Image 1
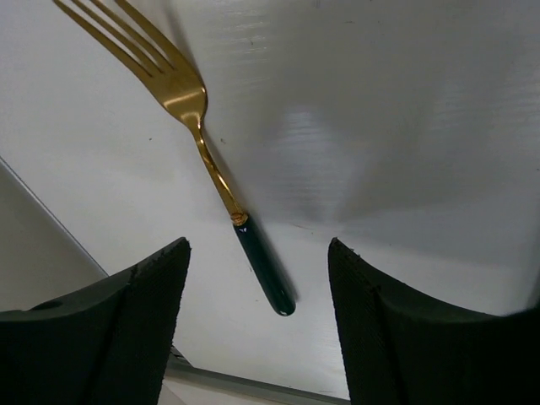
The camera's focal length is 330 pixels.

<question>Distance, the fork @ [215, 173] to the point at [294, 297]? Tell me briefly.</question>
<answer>Somewhere around 104 mm.</answer>
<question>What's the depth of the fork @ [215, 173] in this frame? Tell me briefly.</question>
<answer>It's 151 mm away.</answer>
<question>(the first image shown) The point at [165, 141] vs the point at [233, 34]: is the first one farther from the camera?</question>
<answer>yes</answer>
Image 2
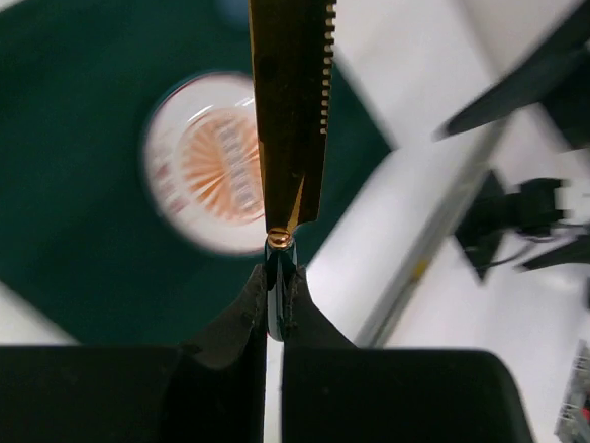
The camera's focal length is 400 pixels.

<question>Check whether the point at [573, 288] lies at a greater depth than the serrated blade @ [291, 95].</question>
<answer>yes</answer>
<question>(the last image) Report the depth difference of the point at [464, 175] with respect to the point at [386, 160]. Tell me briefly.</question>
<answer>I'd say 113 mm.</answer>
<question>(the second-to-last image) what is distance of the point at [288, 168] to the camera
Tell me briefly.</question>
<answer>About 140 mm from the camera.</answer>
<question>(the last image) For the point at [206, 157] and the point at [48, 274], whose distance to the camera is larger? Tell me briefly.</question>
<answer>The point at [206, 157] is farther.</answer>
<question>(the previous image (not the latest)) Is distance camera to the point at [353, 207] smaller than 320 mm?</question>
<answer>yes</answer>
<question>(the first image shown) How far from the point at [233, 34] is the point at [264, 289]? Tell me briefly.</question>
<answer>Approximately 140 mm.</answer>
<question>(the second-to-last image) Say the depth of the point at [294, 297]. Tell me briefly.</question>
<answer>213 mm or so.</answer>
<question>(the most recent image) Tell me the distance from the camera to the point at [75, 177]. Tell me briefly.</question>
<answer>Approximately 349 mm.</answer>
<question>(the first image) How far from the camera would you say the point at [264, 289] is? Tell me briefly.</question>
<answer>Looks like 198 mm.</answer>
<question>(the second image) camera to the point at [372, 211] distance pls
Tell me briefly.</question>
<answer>Approximately 565 mm.</answer>
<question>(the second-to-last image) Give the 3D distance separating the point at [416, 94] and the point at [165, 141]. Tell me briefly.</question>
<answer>About 104 mm, straight-line.</answer>
